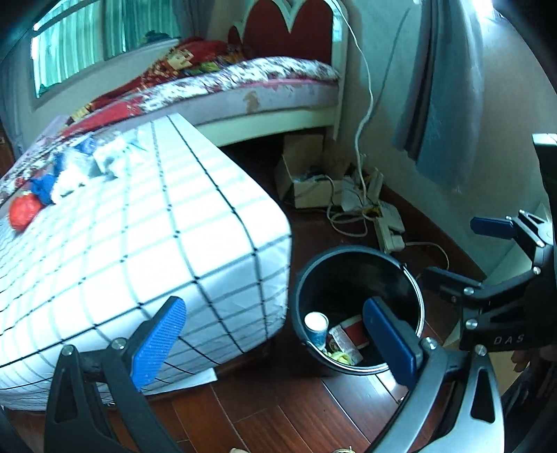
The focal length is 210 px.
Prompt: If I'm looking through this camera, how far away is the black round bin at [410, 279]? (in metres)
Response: 0.330 m

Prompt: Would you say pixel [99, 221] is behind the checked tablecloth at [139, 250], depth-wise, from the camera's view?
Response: yes

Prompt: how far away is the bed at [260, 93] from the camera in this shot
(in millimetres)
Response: 615 mm

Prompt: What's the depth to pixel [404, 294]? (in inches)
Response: 13.5 in

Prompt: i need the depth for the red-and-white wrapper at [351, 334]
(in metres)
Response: 0.450 m

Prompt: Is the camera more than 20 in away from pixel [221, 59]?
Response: yes

